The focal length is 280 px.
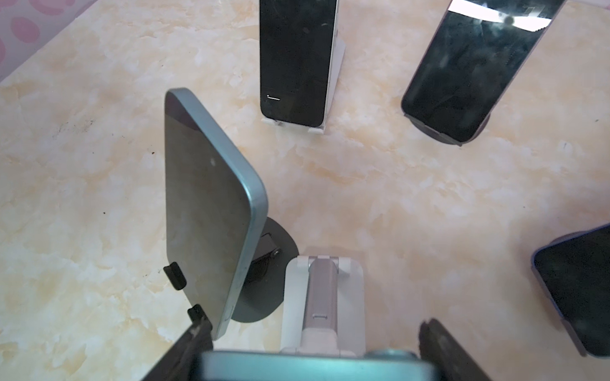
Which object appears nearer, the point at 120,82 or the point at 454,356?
the point at 454,356

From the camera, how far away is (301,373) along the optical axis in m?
0.074

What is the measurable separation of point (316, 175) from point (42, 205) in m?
0.288

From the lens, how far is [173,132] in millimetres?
131

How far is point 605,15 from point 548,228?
29.0 cm

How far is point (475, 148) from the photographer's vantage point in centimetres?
27.7

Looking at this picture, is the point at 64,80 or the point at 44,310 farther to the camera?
the point at 64,80

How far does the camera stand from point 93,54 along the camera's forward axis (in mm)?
382

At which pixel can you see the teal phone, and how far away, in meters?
[317, 371], 0.074 meters

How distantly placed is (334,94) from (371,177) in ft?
0.347

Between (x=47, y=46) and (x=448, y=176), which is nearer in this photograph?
(x=448, y=176)

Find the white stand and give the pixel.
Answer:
(322, 286)

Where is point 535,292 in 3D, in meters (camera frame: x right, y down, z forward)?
(0.187, 0.077, 0.226)

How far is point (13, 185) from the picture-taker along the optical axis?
0.314 meters

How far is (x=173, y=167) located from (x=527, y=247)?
0.281 m

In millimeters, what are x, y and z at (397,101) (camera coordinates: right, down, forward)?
(104, -93, 307)

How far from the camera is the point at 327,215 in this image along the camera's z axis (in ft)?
0.876

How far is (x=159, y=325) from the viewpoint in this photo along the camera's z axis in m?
0.246

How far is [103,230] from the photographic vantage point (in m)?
0.284
